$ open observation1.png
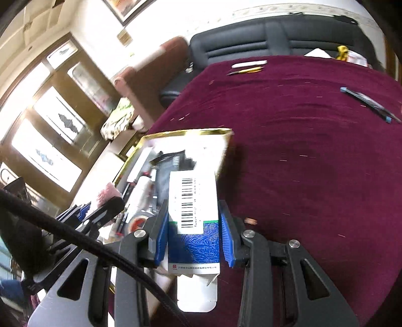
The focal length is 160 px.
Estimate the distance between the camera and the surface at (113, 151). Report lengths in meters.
about 1.19 meters
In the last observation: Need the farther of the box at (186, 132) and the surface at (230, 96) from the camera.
the surface at (230, 96)
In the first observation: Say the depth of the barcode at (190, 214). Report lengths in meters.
about 0.10 meters
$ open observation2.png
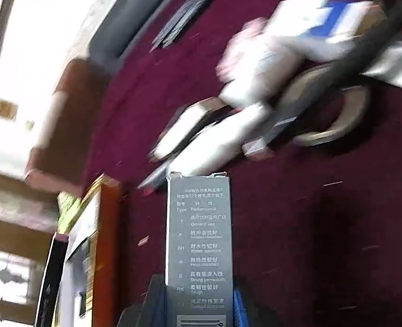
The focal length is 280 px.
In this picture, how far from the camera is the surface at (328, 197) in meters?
about 0.14 meters
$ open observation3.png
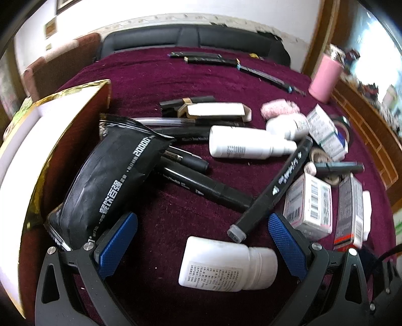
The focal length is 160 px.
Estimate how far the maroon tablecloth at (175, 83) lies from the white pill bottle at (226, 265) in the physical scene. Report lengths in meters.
about 0.28 meters
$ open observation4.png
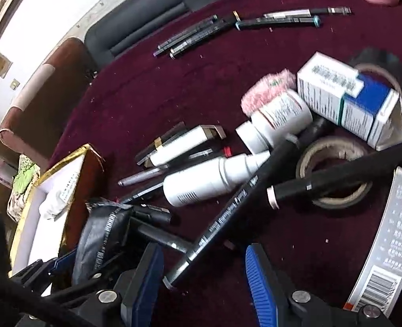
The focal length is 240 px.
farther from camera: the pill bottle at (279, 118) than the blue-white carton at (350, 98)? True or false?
true
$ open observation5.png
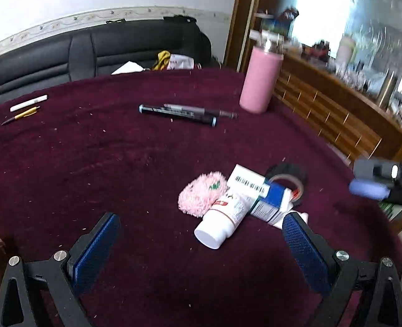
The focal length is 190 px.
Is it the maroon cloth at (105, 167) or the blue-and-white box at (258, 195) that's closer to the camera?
the blue-and-white box
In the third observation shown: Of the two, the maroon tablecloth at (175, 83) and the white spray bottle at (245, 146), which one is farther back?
the maroon tablecloth
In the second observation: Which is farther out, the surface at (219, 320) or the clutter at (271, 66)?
the clutter at (271, 66)
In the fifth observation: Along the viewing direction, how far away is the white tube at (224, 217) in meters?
about 0.18 meters
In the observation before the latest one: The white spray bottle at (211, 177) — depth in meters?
about 0.18 meters
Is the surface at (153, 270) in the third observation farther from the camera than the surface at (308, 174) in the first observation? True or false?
false
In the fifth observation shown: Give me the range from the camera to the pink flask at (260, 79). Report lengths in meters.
about 0.35 meters
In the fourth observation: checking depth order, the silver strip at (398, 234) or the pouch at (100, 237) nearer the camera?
the silver strip
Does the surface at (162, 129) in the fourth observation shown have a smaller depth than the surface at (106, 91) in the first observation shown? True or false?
true
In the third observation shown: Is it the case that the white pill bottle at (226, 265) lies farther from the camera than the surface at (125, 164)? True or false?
false
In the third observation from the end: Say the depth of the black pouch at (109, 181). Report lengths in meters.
about 0.09 meters
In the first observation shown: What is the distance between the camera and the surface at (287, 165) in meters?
about 0.20 meters
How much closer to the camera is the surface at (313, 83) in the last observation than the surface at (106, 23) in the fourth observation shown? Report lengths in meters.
0.55 meters
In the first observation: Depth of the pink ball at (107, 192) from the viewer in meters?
about 0.13 meters
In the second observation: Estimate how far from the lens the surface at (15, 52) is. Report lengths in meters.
about 1.65 meters
